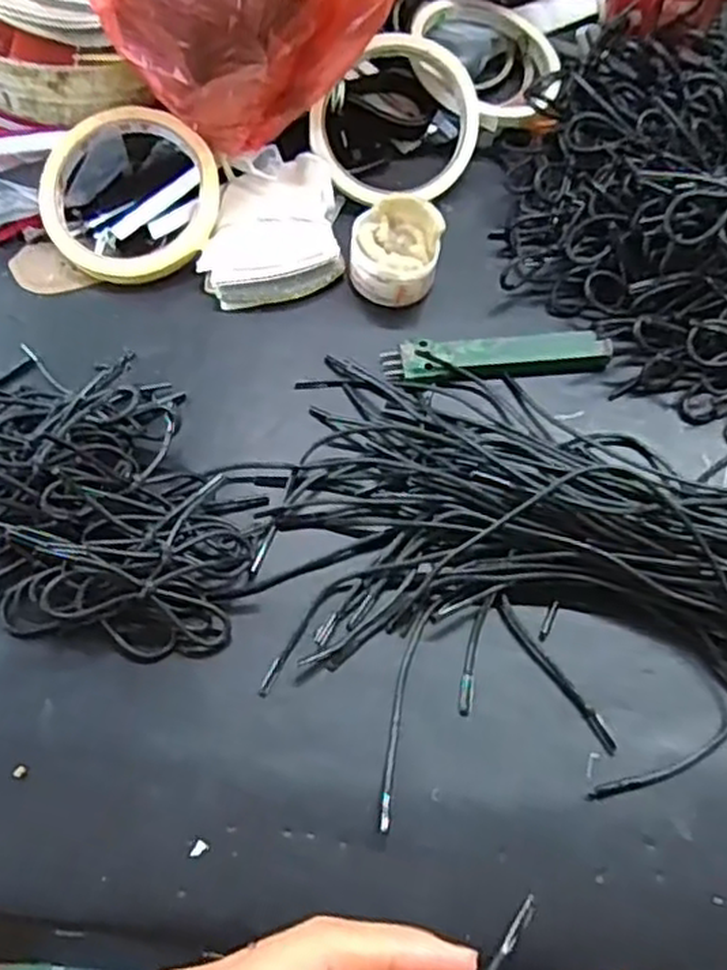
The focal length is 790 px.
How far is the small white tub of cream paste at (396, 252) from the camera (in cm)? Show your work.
Edge pixels: (396, 194), (396, 308)
Physical size parallel to the image plane ~ 5.8 cm
Apparent size = 308 - 194 = 114 px
Depth = focal length * physical size / apparent size = 790 * 5.8 / 114 = 40.2 cm
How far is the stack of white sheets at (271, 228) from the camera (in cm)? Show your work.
Edge pixels: (270, 145), (270, 305)
Physical size parallel to the image plane ~ 8.5 cm
Apparent size = 305 - 145 = 160 px
Depth = focal length * physical size / apparent size = 790 * 8.5 / 160 = 42.0 cm
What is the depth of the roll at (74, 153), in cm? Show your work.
Edge pixels: (38, 195), (220, 195)
Physical size parallel to the image plane ~ 9.6 cm
Apparent size = 220 - 38 = 182 px
Depth = focal length * physical size / apparent size = 790 * 9.6 / 182 = 41.7 cm
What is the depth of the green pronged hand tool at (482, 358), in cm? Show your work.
Edge pixels: (382, 364), (613, 349)
Physical size parallel to the image plane ~ 11.3 cm
Apparent size = sqrt((613 - 382)**2 + (364 - 349)**2) = 231 px
Depth = focal length * physical size / apparent size = 790 * 11.3 / 231 = 38.6 cm
